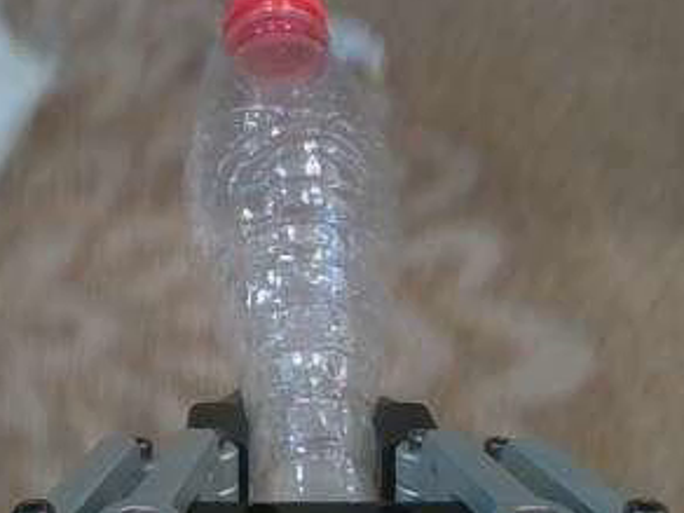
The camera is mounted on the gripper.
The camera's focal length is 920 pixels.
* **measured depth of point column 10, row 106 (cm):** 33.9
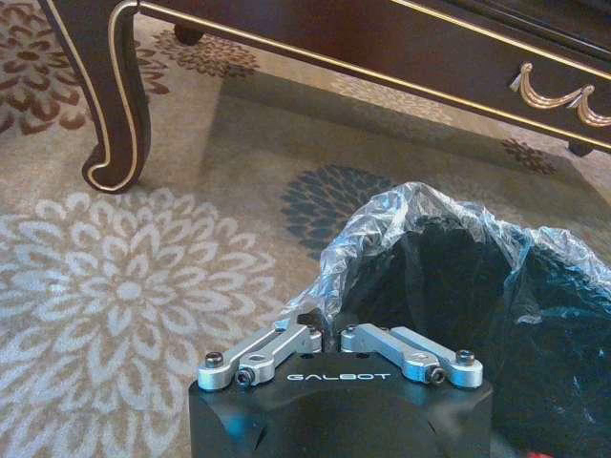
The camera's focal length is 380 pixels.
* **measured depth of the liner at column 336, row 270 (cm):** 21.4
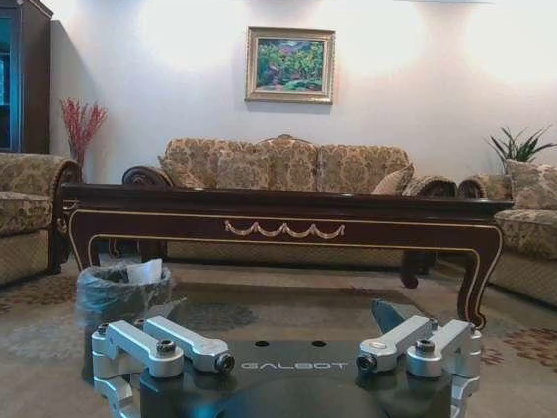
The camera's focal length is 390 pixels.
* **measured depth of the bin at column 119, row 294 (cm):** 91.7
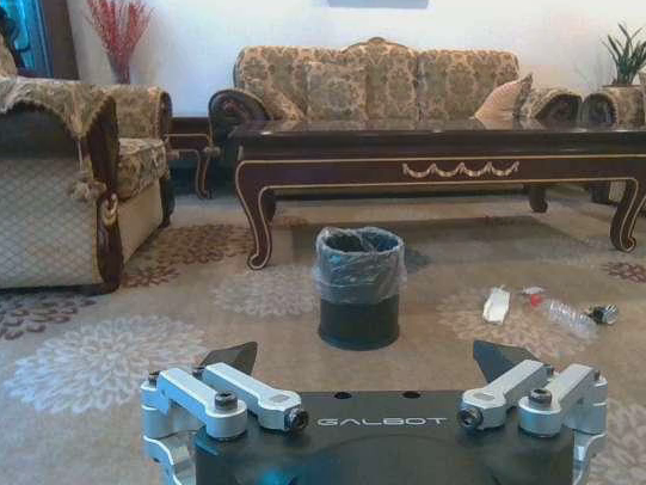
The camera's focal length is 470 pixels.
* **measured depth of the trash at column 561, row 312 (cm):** 138.4
